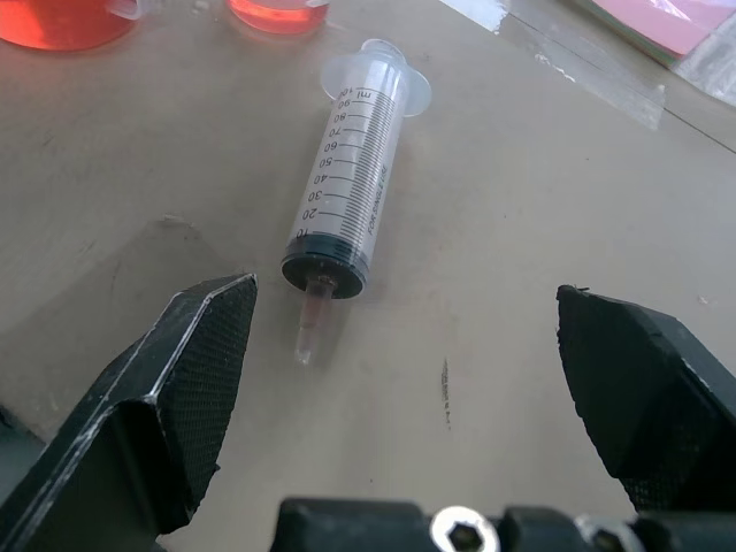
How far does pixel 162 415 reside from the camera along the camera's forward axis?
0.060 m

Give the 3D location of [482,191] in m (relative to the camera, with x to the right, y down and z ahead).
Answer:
(0.064, -0.045, 0.241)

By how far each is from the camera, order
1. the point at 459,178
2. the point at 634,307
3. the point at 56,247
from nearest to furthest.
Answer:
1. the point at 634,307
2. the point at 56,247
3. the point at 459,178

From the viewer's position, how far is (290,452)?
0.533 feet

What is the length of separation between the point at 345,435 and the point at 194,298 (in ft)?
0.357

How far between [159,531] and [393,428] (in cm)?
11.5

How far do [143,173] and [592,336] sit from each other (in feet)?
0.617

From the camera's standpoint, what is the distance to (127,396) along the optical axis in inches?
2.30

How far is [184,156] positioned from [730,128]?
1.229ft

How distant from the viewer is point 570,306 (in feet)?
0.314

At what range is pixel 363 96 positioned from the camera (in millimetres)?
212

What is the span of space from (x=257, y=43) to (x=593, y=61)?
9.87 inches

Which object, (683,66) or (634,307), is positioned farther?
(683,66)

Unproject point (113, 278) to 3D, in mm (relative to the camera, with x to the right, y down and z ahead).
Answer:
(-96, 1, 174)

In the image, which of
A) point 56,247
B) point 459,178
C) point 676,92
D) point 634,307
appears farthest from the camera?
point 676,92

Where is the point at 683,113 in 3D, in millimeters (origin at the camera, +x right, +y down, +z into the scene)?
(236, -119, 328)

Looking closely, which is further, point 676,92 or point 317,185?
point 676,92

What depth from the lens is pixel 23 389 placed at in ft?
0.495

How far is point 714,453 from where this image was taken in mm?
60

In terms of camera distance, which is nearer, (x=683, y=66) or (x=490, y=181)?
(x=490, y=181)

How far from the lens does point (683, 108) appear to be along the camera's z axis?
331mm

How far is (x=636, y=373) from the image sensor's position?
0.074 metres
